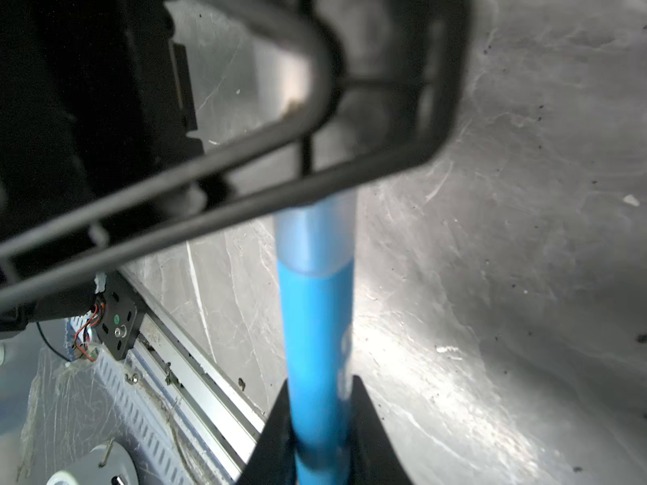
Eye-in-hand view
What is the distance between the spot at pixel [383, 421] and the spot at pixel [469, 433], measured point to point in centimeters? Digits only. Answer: 5.0
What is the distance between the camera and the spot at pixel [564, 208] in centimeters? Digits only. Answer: 14.4
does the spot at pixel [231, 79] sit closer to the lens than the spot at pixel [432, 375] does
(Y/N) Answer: N
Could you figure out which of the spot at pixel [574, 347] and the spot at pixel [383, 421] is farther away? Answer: spot at pixel [383, 421]
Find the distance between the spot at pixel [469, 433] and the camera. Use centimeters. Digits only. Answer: 16.0
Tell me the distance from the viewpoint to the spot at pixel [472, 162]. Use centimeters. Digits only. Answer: 16.4
